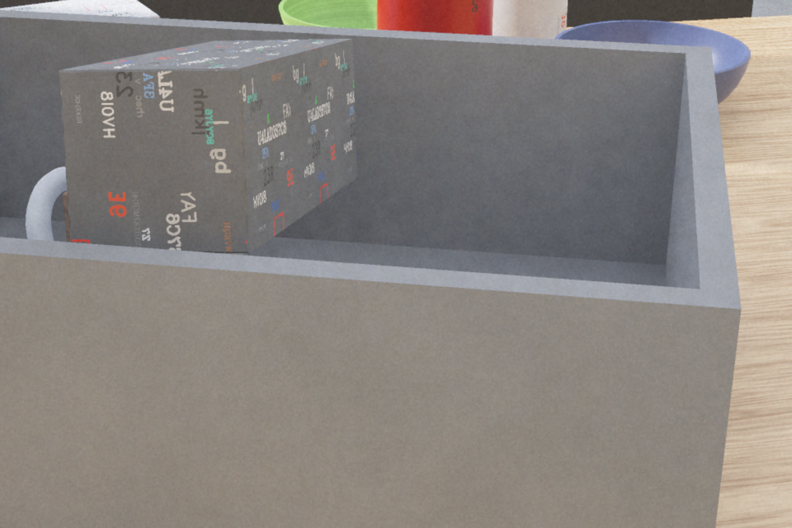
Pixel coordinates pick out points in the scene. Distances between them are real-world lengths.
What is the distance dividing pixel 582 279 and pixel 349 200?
13.3 centimetres

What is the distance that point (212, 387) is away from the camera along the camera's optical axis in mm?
537

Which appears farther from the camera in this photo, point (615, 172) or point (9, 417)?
point (615, 172)

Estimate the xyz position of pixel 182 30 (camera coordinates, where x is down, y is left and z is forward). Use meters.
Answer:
(-0.123, 0.112, 0.788)

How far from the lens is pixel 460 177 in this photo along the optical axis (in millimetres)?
798

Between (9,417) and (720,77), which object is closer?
(9,417)

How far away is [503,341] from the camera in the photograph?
511mm

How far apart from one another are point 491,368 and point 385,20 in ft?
1.603

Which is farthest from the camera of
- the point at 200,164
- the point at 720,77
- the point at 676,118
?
the point at 720,77

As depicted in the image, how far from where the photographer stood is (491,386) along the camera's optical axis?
20.43 inches

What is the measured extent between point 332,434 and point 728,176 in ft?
1.544

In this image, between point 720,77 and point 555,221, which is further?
point 720,77

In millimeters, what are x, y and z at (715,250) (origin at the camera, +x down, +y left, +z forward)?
(-5, -114, 534)

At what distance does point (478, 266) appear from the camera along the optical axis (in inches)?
31.36

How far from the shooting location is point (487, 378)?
0.518 metres

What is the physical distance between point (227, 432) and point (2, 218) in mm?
357

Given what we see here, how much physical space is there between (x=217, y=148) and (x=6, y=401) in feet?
0.399

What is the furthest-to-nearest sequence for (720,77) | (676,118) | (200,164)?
(720,77)
(676,118)
(200,164)

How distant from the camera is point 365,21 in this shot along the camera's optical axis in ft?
3.835

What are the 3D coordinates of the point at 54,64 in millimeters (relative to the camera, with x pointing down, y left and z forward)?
(-107, 184, 807)

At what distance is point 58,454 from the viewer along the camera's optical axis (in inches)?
22.03

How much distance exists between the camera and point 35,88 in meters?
0.815

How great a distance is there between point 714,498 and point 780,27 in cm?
79.0
